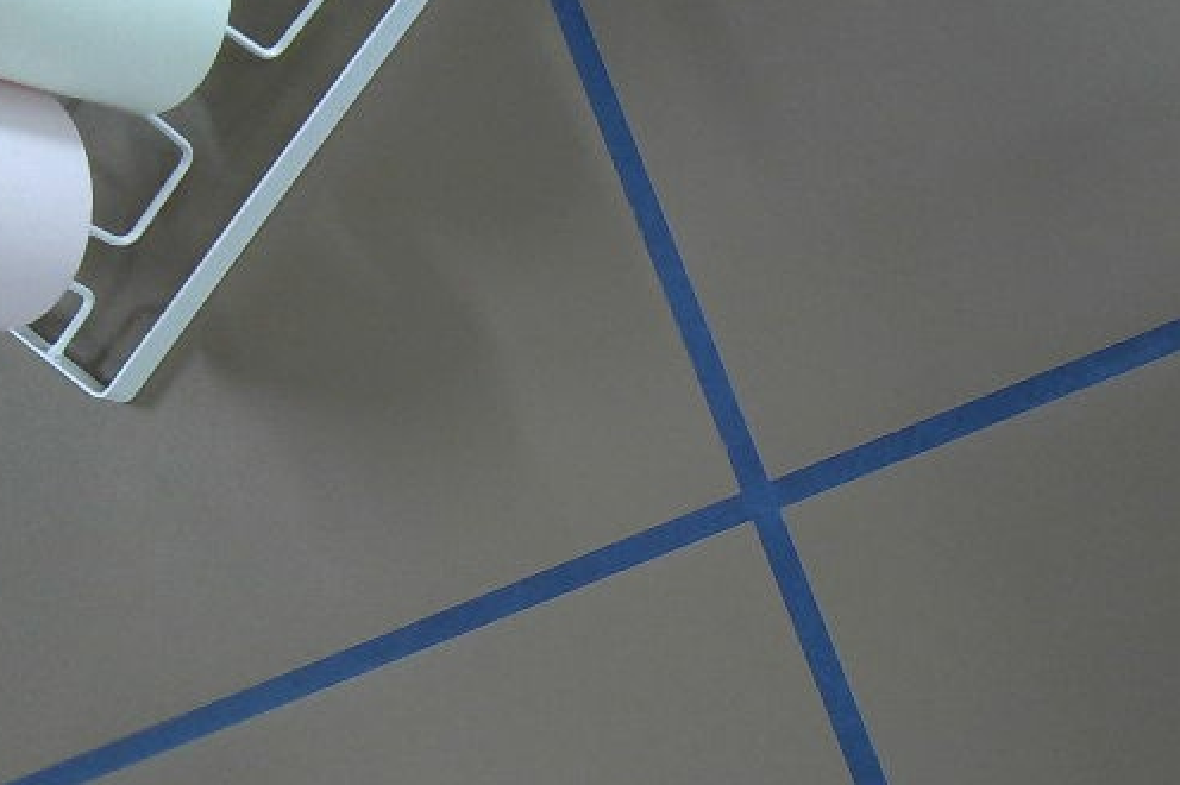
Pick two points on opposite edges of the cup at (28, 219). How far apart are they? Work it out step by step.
Physical size ≈ 6.6 cm
Edge pixels: (28, 89), (28, 322)
Apparent size = 322 - 89 = 233 px
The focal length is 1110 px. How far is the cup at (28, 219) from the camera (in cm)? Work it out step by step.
Distance from the camera = focal length × physical size / apparent size = 1110 × 6.6 / 233 = 31.4 cm
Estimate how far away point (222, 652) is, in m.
0.393
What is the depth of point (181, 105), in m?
0.411
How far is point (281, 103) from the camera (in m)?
0.407
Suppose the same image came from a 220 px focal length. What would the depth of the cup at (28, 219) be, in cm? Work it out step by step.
Distance from the camera = focal length × physical size / apparent size = 220 × 6.6 / 233 = 6.2 cm
